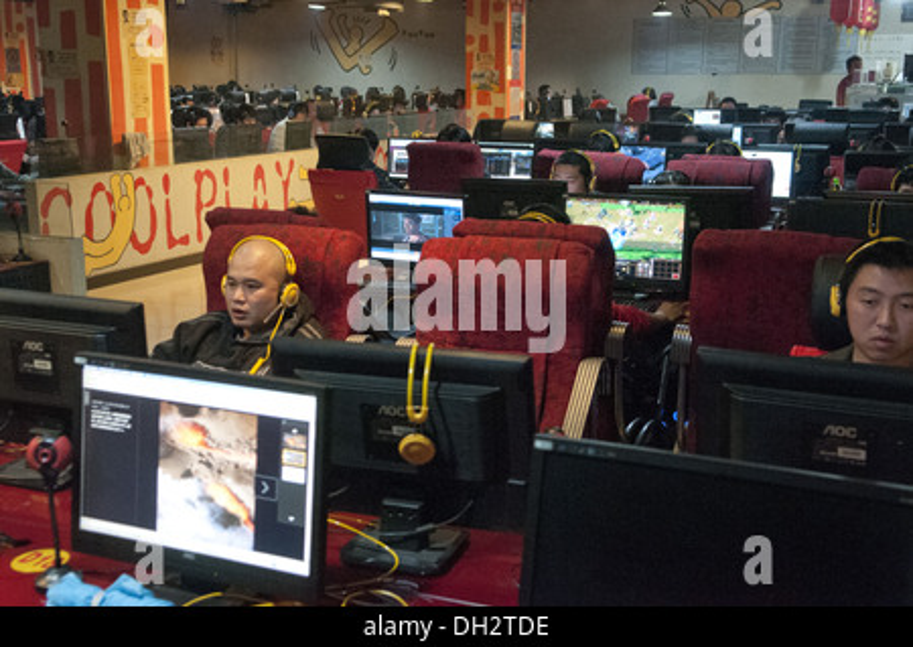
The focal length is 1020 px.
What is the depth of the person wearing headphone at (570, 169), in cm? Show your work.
Edges: (550, 175), (595, 175)
Actual span parallel to the image plane ≈ 25.3 cm
Span in the image = 595 − 550 = 45 px
Distance from the camera = focal length × actual span ÷ span in the image = 1020 × 25.3 ÷ 45 = 573.5 cm
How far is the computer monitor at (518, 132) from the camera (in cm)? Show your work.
Edges: (501, 130), (536, 131)
Actual span parallel to the image plane ≈ 32.0 cm
Span in the image = √((536 − 501)² + (131 − 130)²) = 35 px
Distance from the camera = focal length × actual span ÷ span in the image = 1020 × 32.0 ÷ 35 = 932.6 cm
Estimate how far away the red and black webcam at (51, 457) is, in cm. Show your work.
Edges: (47, 433), (48, 487)
Actual span parallel to the image plane ≈ 10.9 cm
Span in the image = √((48 − 47)² + (487 − 433)²) = 54 px
Distance from the camera = focal length × actual span ÷ span in the image = 1020 × 10.9 ÷ 54 = 205.9 cm
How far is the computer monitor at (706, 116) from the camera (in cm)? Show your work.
Edges: (691, 117), (721, 118)
Actual span parallel to the image plane ≈ 38.7 cm
Span in the image = √((721 − 691)² + (118 − 117)²) = 30 px
Distance from the camera = focal length × actual span ÷ span in the image = 1020 × 38.7 ÷ 30 = 1315.8 cm
